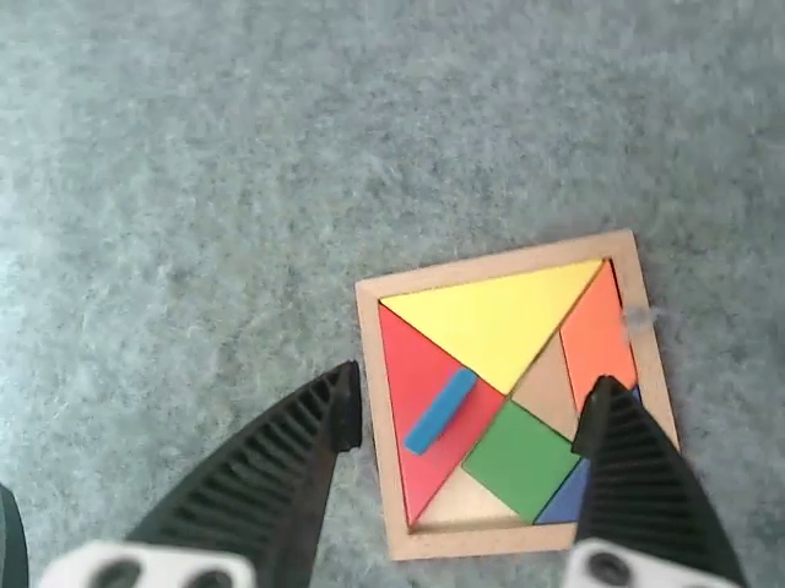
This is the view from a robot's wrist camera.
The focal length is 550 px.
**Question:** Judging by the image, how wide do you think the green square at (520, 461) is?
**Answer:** 0.04 metres

